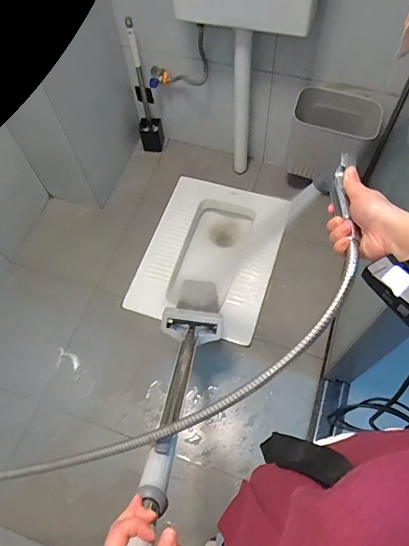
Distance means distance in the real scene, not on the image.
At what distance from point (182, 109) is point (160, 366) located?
0.92m

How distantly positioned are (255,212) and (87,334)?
29.50 inches

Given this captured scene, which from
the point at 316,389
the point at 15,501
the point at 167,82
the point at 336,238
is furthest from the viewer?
the point at 167,82

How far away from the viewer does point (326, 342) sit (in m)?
1.26

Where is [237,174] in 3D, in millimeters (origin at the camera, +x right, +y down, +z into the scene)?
(131, -390, 1633)

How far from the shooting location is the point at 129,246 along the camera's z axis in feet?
5.07

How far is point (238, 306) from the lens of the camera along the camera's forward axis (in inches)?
54.88

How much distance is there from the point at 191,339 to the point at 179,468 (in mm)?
393

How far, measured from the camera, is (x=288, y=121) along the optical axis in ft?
4.68

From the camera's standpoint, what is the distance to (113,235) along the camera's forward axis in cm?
153.8

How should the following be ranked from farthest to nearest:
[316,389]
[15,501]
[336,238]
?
[316,389] > [15,501] > [336,238]

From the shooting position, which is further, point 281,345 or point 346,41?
point 281,345

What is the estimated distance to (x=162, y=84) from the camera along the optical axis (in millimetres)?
1448

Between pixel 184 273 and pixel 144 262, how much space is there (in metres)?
0.15

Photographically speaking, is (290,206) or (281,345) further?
(290,206)

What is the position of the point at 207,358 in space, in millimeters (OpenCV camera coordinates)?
(9, 269, 1307)

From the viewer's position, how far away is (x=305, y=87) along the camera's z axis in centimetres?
129.4

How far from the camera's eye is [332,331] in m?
1.26

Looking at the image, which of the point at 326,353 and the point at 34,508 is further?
the point at 326,353

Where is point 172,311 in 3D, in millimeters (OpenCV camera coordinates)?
(-80, 97, 1036)

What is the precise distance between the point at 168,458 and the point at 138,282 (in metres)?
0.98

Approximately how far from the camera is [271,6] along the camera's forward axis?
101.1 cm

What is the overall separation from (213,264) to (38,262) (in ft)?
2.06
